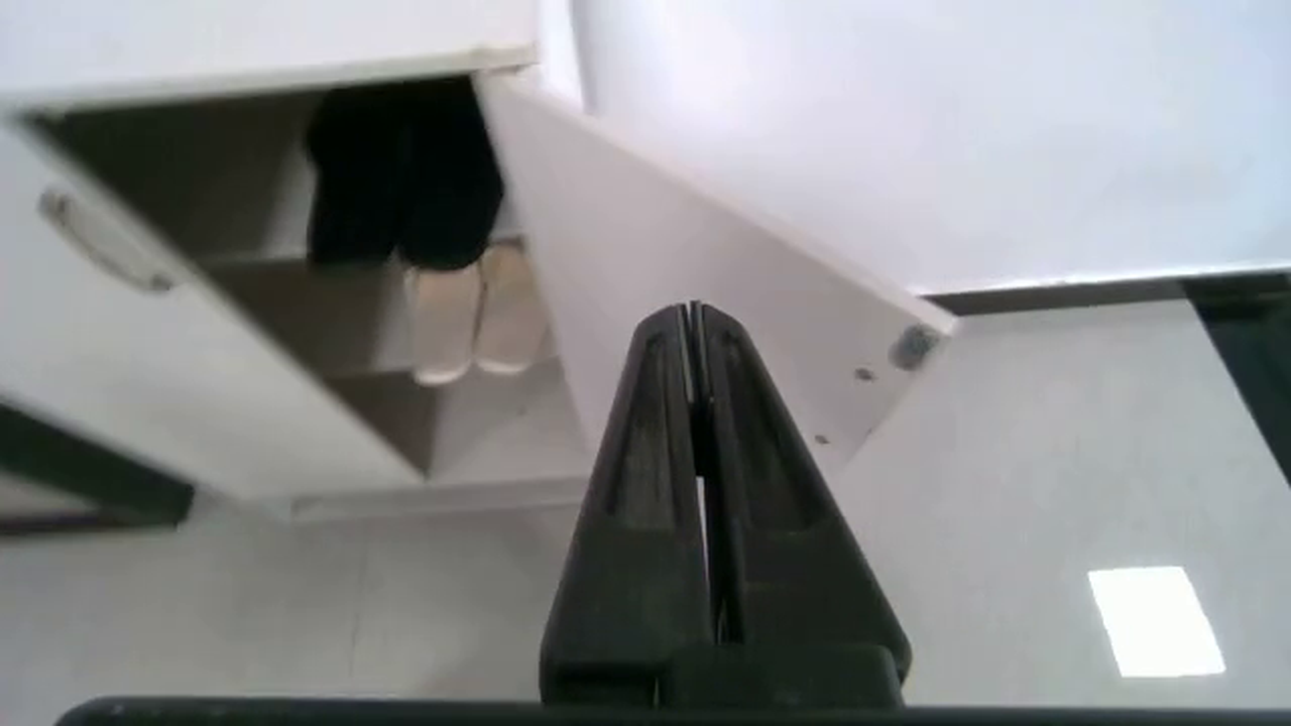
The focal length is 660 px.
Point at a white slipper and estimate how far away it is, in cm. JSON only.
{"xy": [440, 293], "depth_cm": 88.5}
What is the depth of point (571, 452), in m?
1.053
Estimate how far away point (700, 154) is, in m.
0.888
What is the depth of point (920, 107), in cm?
80.8
